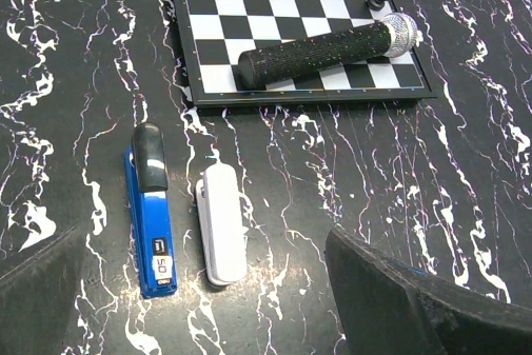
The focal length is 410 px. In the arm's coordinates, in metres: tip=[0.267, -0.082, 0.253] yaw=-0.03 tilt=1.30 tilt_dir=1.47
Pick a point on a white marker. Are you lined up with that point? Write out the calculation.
White marker: pixel (221, 222)
Where the gripper would land if lowered vertically: (143, 316)
Offset right in the picture ≈ 0.059 m
Offset up in the picture ≈ 0.077 m
Picture right, in the arm's axes = (cos(yaw), sin(yaw)) = (cos(-0.03), sin(-0.03)) = (1.000, -0.030)
Picture up, in the arm's axes = (-sin(yaw), cos(yaw)) = (0.030, 1.000)
Move = offset right × picture right + offset up × picture up = 0.059 × (1.000, -0.030) + 0.077 × (0.030, 1.000) = (0.061, 0.075) m
New position = tip + move = (0.267, -0.082) + (0.061, 0.075) = (0.328, -0.007) m
Length of the move = √(0.061² + 0.075²) = 0.097 m
Lined up (within 0.02 m)? 0.097 ≥ 0.02, so no
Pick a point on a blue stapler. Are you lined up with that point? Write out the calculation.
Blue stapler: pixel (151, 217)
Where the gripper would land if lowered vertically: (143, 316)
Offset right in the picture ≈ -0.003 m
Offset up in the picture ≈ 0.076 m
Picture right, in the arm's axes = (cos(yaw), sin(yaw)) = (cos(-0.03), sin(-0.03)) = (1.000, -0.030)
Picture up, in the arm's axes = (-sin(yaw), cos(yaw)) = (0.030, 1.000)
Move = offset right × picture right + offset up × picture up = -0.003 × (1.000, -0.030) + 0.076 × (0.030, 1.000) = (-0.001, 0.076) m
New position = tip + move = (0.267, -0.082) + (-0.001, 0.076) = (0.266, -0.006) m
Length of the move = √((-0.001)² + 0.076²) = 0.076 m
Lined up (within 0.02 m)? 0.076 ≥ 0.02, so no
